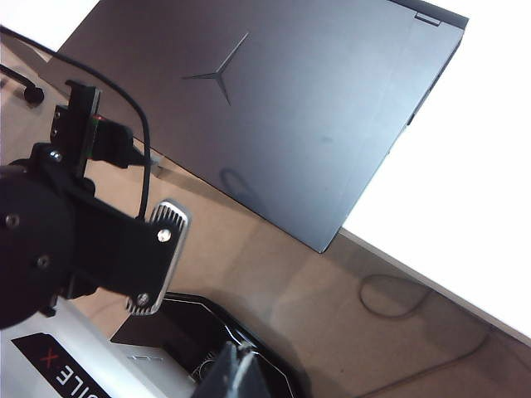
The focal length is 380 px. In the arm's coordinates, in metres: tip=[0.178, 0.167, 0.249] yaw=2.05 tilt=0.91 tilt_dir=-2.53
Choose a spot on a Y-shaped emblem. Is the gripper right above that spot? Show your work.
Y-shaped emblem: pixel (217, 74)
Going straight down, the gripper lands at: (327, 337)
Offset right in the image ≈ -0.082 m
Offset up in the image ≈ 0.240 m
Image right, in the arm's axes = (cos(yaw), sin(yaw)) = (cos(2.05), sin(2.05)) = (-0.461, 0.887)
Image up, in the arm's axes = (-sin(yaw), cos(yaw)) = (-0.887, -0.461)
Move = offset right × image right + offset up × image up = -0.082 × (-0.461, 0.887) + 0.240 × (-0.887, -0.461) = (-0.175, -0.183) m
New position = tip + move = (0.178, 0.167) + (-0.175, -0.183) = (0.003, -0.016) m
Length of the move = √((-0.175)² + (-0.183)²) = 0.253 m
Lined up (within 0.02 m)? 0.253 ≥ 0.02, so no
